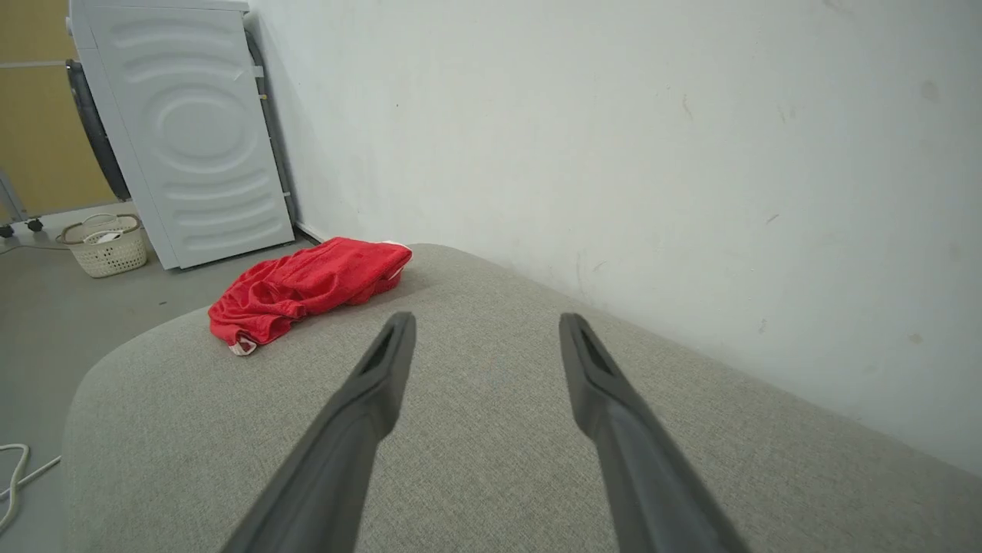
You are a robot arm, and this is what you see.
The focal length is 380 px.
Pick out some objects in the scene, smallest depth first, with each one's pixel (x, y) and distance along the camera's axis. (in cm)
1. red cloth: [262, 304], 40.2 cm
2. white washing machine: [172, 85], 122.5 cm
3. white plastic basket: [125, 253], 141.5 cm

